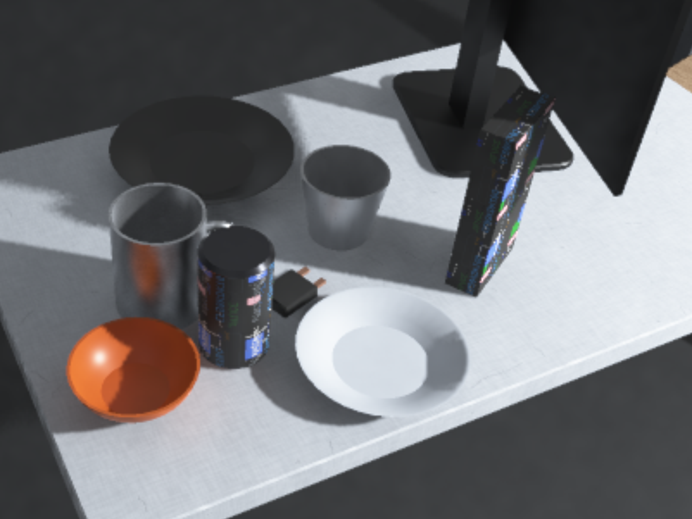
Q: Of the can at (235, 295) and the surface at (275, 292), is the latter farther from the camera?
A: Yes.
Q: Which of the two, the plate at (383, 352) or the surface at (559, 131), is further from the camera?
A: surface at (559, 131)
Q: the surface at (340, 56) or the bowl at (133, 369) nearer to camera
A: bowl at (133, 369)
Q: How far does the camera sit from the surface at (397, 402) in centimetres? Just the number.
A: 85.5
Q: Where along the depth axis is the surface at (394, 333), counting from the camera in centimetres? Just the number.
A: 92.2
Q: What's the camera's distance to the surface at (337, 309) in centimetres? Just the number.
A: 92.2
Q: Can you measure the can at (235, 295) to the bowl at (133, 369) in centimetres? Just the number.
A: 13.0
